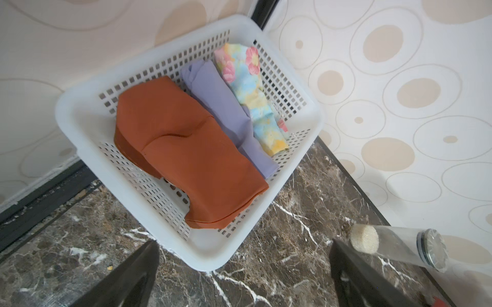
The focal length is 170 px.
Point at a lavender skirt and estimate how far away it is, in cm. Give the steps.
Position in the image: (223, 114)
Edges: (191, 63), (273, 173)
Size in pixels = √((273 − 191)² + (173 − 63)²) = 137 px
Physical size ≈ 21.7 cm
Depth = focal length × physical size ÷ size in pixels = 170 × 21.7 ÷ 137 = 26.9 cm
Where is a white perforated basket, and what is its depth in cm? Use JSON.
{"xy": [208, 255], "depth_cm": 21.3}
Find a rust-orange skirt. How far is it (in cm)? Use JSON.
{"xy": [186, 148], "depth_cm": 23.1}
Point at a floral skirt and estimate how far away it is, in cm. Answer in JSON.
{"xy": [250, 87], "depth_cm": 33.0}
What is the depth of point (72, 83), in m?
0.20
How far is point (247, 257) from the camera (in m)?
0.33
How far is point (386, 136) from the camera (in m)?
0.41
